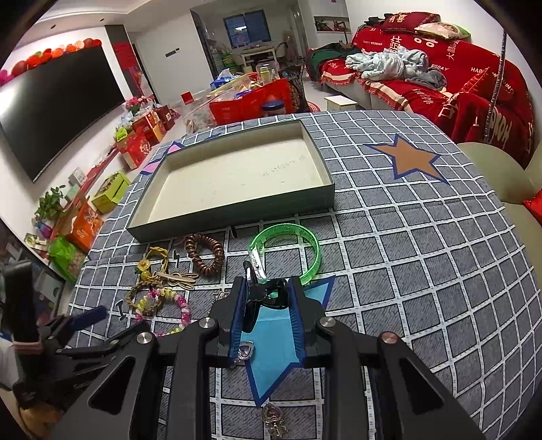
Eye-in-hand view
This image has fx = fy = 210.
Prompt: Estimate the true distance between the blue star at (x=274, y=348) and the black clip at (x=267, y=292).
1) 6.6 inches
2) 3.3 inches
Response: 2

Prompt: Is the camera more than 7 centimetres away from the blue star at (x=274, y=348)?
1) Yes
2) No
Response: 1

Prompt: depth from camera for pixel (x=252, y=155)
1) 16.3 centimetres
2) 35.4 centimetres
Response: 2

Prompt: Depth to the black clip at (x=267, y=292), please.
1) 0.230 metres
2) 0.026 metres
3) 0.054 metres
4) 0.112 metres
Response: 4

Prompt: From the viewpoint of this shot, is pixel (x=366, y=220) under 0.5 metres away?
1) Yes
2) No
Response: 1

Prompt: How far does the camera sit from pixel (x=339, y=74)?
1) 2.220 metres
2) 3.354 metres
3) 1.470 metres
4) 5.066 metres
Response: 3

